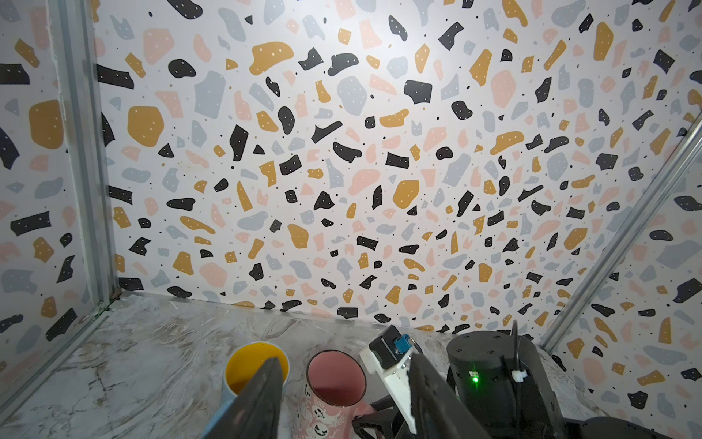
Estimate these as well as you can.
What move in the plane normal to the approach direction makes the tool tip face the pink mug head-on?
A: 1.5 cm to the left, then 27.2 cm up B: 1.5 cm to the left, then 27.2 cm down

B

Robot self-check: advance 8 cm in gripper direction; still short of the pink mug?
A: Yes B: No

A

